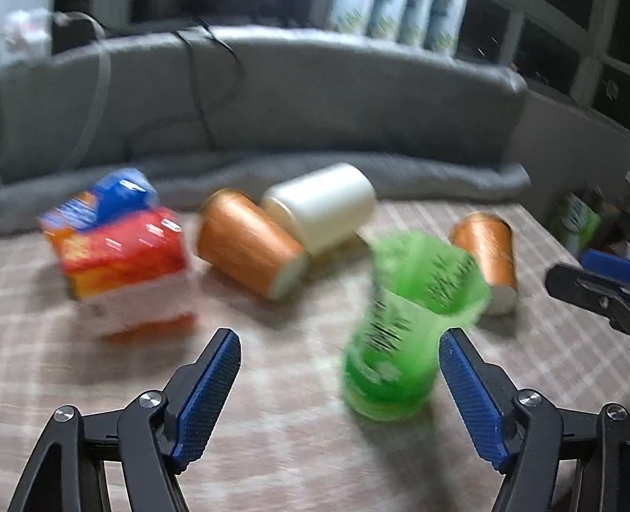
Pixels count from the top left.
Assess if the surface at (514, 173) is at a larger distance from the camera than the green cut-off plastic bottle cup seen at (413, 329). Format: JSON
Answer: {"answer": true}
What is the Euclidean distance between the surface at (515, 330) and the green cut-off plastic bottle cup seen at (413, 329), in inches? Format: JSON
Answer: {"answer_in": 8.1}
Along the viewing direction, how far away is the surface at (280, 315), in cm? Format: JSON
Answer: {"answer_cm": 27.2}
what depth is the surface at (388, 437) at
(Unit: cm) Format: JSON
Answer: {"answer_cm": 19.5}
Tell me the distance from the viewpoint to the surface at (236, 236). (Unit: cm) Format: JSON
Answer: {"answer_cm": 25.7}
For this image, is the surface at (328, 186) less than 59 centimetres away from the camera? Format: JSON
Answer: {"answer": true}
